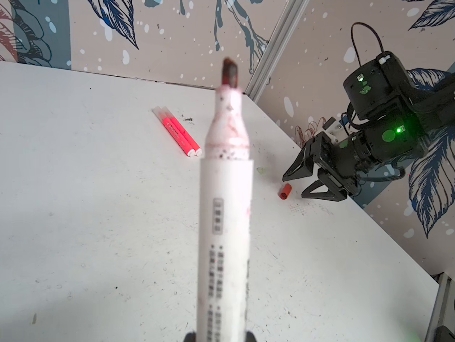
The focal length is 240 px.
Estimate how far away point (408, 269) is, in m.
0.525
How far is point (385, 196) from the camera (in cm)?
63.9
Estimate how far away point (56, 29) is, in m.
0.453
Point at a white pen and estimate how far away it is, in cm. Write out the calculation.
Position in the image: (225, 164)
Endpoints: (198, 241), (249, 243)
Apparent span = √((249 − 198)² + (243 − 241)²) = 51 px
True span ≈ 1.4 cm
Depth = focal length × true span ÷ apparent span = 240 × 1.4 ÷ 51 = 6.6 cm
